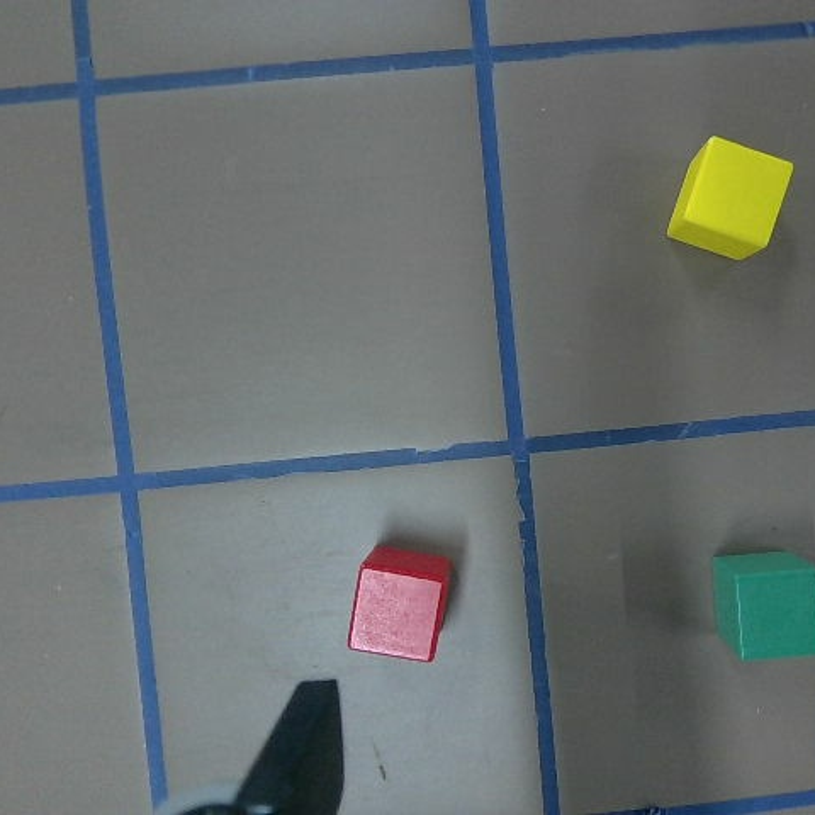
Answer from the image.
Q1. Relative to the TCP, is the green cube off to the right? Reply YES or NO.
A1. YES

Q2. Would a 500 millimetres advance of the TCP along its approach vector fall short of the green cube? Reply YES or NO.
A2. NO

